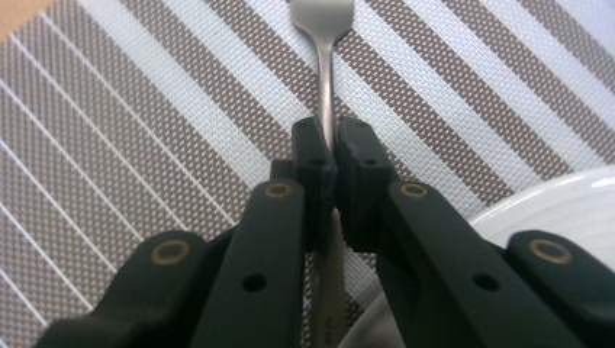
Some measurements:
depth from camera for the striped placemat at (145,109) Answer: 108 mm
depth from camera for the fork at (325,89) Answer: 109 mm
depth from camera for the spot at pixel (277,54) Answer: 114 mm
depth from camera for the spot at pixel (106,108) Answer: 108 mm
depth from camera for the spot at pixel (180,235) Answer: 67 mm
depth from camera for the spot at pixel (614,203) Answer: 78 mm
Quick one: the spot at pixel (84,257) or the spot at pixel (408,200), which is farther out from the camera? Answer: the spot at pixel (84,257)
